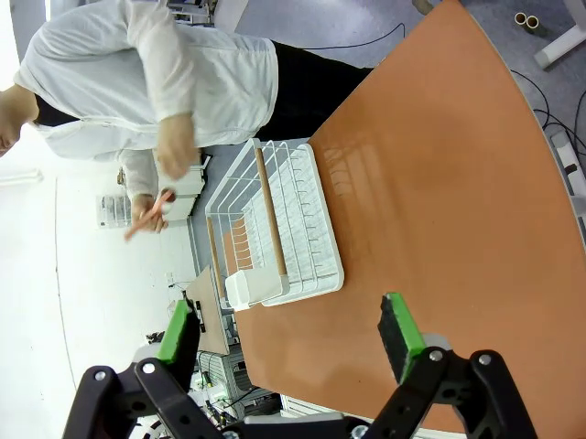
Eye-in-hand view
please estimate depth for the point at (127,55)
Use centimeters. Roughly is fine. 56
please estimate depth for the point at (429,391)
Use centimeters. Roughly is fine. 8
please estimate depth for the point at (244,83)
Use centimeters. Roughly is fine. 68
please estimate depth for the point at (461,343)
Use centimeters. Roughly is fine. 39
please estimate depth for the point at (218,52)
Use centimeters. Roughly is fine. 62
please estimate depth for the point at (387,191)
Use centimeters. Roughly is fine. 52
